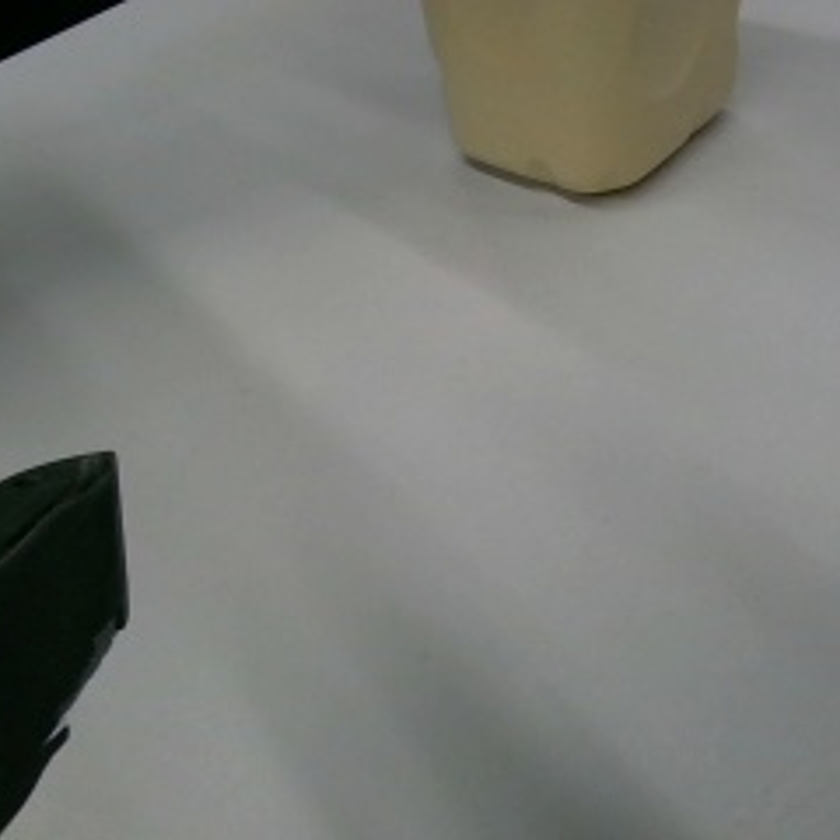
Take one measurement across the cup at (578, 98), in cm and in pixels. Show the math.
Real span ≈ 9.5 cm
Opposite edges: (446, 98), (726, 98)
Span in pixels = 726 − 446 = 280 px
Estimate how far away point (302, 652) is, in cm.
17.6
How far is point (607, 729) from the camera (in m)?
0.150
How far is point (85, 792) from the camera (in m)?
0.168
